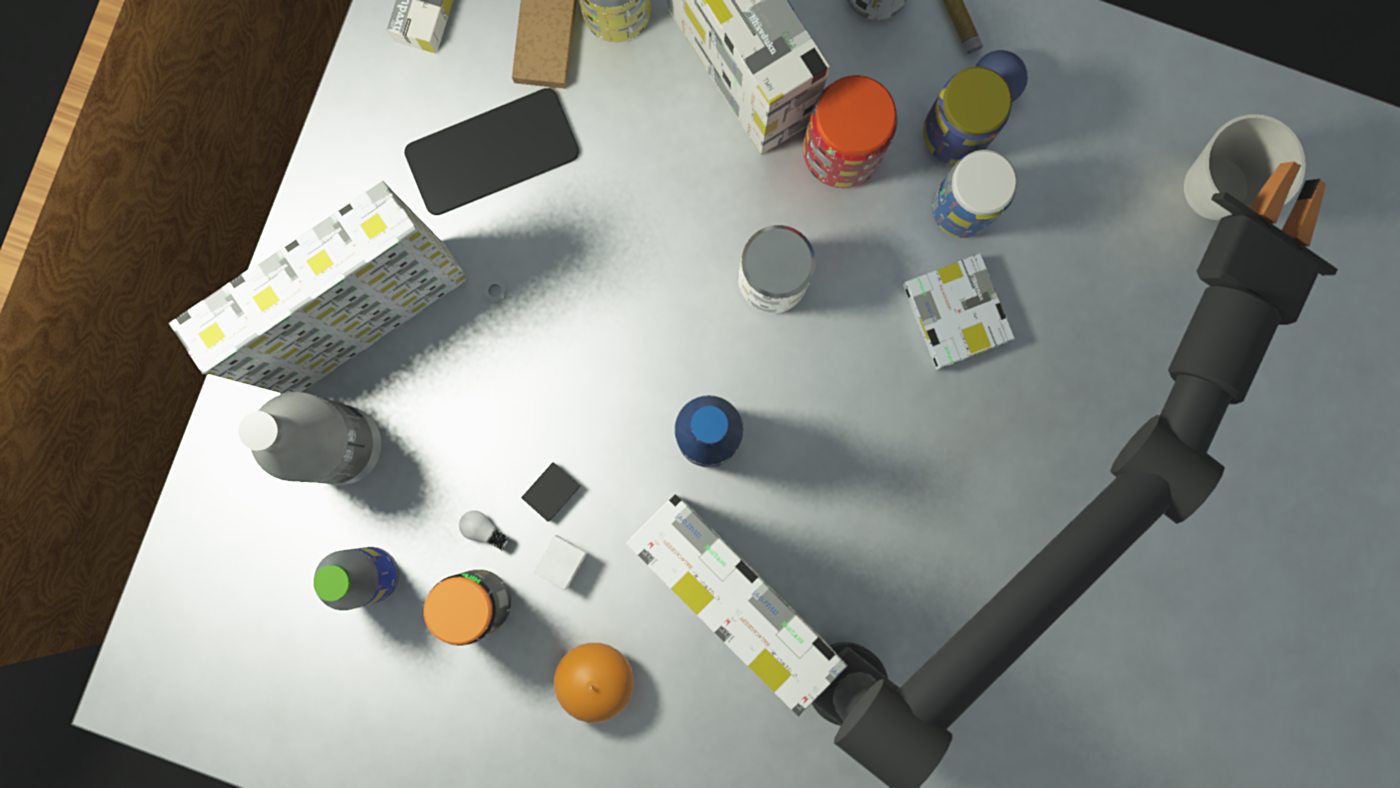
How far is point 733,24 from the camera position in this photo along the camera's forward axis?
140.2cm

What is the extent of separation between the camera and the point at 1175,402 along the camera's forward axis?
49.94 inches

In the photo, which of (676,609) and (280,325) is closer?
(280,325)

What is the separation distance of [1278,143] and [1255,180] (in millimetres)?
68

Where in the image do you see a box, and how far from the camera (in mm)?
(737, 604), 1295 mm

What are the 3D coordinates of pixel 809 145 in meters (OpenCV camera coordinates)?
(0.100, -0.228, 1.530)

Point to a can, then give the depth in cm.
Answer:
(776,268), 147.4 cm

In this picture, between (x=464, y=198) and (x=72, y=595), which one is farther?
(x=72, y=595)

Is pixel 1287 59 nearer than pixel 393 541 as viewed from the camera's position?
No

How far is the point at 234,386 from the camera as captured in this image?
5.214 ft

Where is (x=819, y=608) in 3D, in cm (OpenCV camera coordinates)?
(11.3, 20.3, 157.5)

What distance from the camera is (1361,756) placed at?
1.57 meters

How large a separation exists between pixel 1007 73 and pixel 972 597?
49.3cm

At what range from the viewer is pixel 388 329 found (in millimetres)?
1576

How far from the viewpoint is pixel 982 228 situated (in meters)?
1.55

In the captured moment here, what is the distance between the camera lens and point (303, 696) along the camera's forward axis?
157.0 centimetres

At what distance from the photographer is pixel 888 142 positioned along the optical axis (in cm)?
147.1

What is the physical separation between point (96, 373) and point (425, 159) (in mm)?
422

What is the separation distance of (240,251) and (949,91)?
94.6 centimetres
